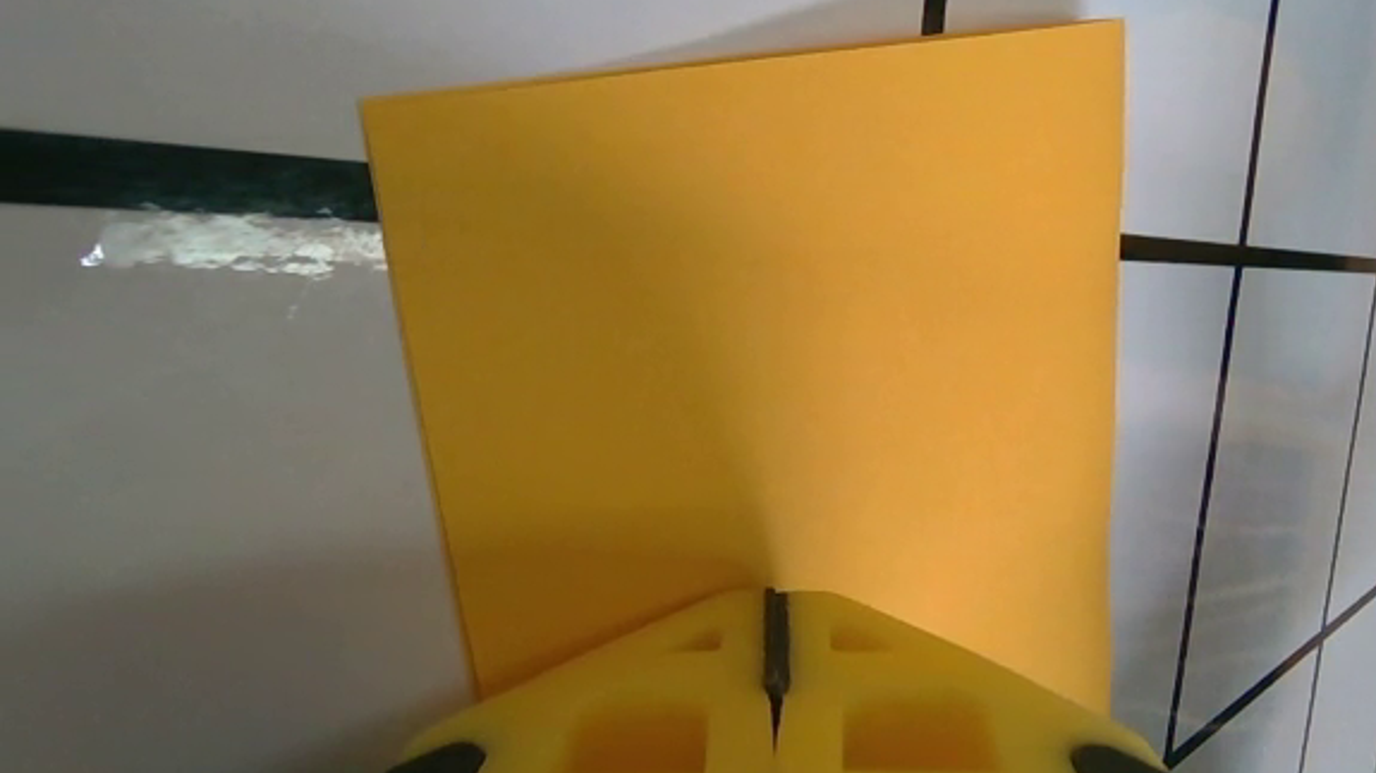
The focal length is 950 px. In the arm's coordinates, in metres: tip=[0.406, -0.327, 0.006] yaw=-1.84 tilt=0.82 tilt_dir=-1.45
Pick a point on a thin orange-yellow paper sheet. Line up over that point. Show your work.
Thin orange-yellow paper sheet: at (757, 321)
Spot straight below the gripper: (752, 624)
Gap right in the image ≈ 0.001 m
Gap up in the image ≈ 0.031 m
Image right, in the arm's axes = (cos(yaw), sin(yaw)) = (cos(-1.84), sin(-1.84)) = (-0.266, -0.964)
Image up, in the arm's axes = (-sin(yaw), cos(yaw)) = (0.964, -0.266)
Move = gap right * image right + gap up * image up = 0.001 * (-0.266, -0.964) + 0.031 * (0.964, -0.266) = (0.030, -0.009) m
Target = tip + move = (0.406, -0.327) + (0.030, -0.009) = (0.436, -0.336) m
Distance to move = sqrt(0.030^2 + (-0.009)^2) = 0.031 m
Lined up before the move (within 0.02 m)? 0.031 >= 0.02, so no
